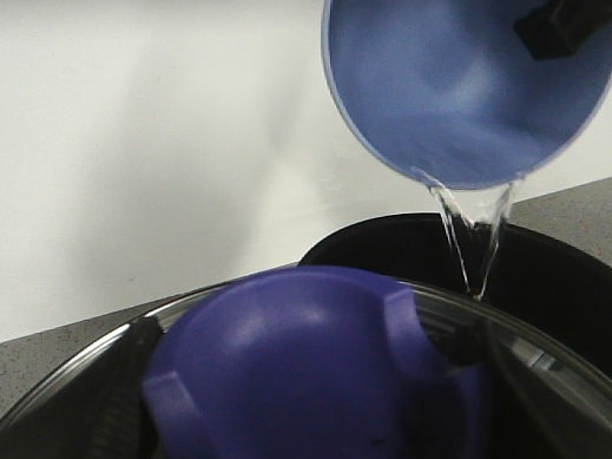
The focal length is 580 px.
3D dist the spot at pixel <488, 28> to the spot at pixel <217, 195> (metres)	0.258
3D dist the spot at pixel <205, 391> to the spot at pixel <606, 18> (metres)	0.209
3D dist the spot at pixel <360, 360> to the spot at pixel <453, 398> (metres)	0.018
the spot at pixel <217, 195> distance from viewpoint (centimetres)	48.4
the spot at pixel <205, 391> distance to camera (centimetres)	9.7
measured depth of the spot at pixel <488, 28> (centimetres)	31.1
